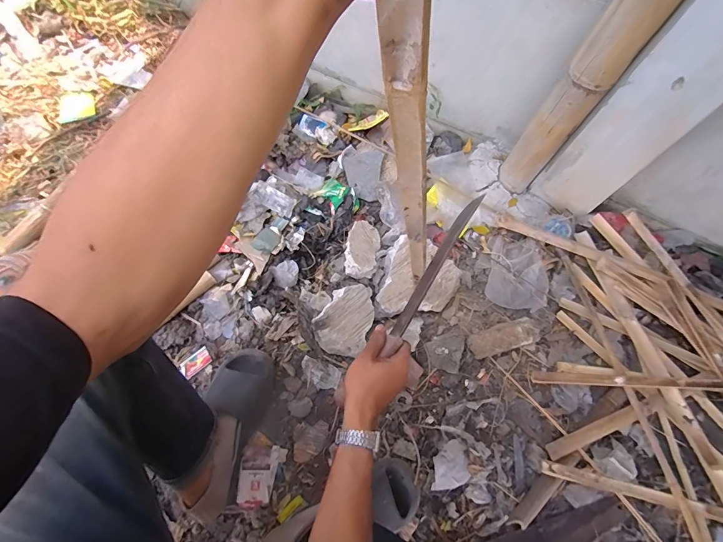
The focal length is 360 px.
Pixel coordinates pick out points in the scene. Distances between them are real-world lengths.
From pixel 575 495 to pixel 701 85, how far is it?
812mm

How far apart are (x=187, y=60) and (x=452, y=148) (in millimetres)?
968

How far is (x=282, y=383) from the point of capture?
2.577 ft

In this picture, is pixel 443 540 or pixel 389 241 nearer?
pixel 443 540

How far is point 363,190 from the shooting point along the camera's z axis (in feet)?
3.371

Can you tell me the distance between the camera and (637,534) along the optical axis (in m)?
0.733

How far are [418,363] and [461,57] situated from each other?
734 mm

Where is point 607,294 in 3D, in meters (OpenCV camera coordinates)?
(0.605, 0.058, 0.889)

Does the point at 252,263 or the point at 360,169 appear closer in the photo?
the point at 252,263

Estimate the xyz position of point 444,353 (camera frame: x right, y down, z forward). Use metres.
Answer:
(0.191, 0.190, 0.829)

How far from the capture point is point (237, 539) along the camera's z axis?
0.660 m

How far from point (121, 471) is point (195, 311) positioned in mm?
490

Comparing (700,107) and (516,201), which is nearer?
(700,107)

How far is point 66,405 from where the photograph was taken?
0.701 feet

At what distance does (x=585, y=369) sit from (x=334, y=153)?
841 mm

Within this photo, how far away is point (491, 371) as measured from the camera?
0.829m

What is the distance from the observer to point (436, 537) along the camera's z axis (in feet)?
2.310

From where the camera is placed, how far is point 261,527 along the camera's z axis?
67.1cm

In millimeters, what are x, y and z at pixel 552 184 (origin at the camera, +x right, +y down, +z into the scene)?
(512, -231, 966)

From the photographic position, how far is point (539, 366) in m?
0.852

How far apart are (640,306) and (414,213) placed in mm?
768
